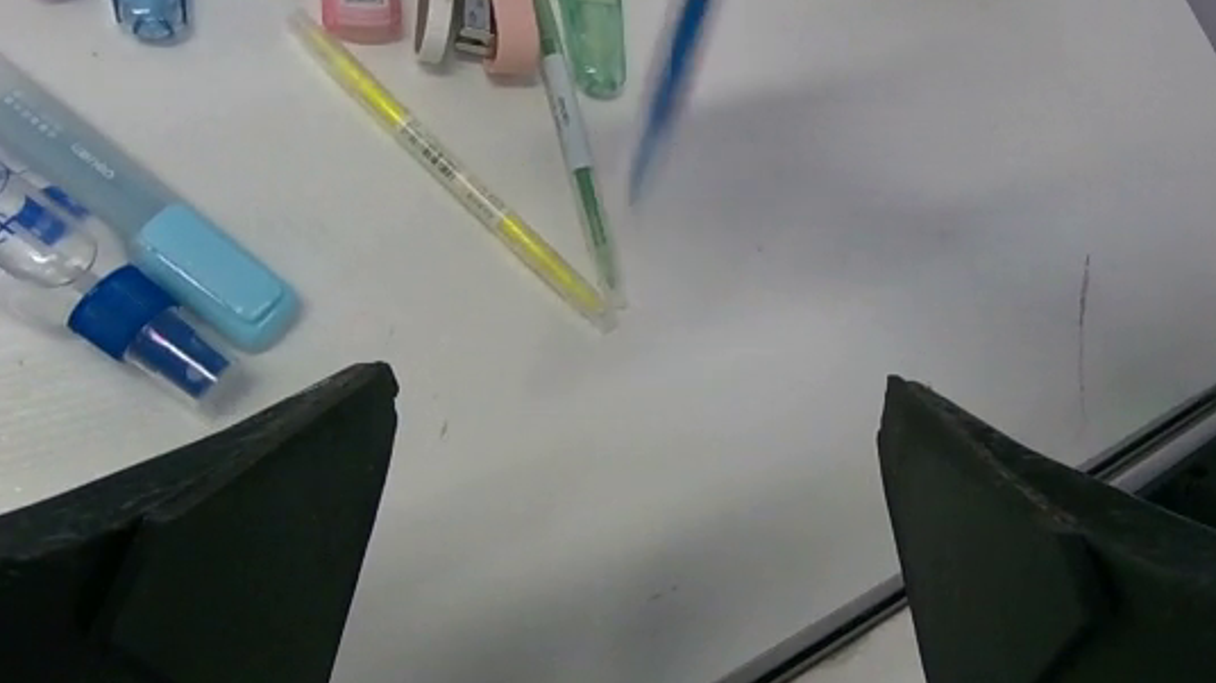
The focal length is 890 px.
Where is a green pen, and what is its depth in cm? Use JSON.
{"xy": [559, 82], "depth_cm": 33.6}
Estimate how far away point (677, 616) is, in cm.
29.4
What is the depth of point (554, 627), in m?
0.28
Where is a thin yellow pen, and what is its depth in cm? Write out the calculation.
Pixel: (332, 55)
Edge pixels: (290, 18), (611, 325)
Size in the image = √((611 - 290)² + (325 - 18)²) = 444 px
Real size ≈ 15.4 cm
Distance from the camera = focal length · real size / size in the image = 890 · 15.4 / 444 = 30.9 cm
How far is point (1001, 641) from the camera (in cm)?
9.4
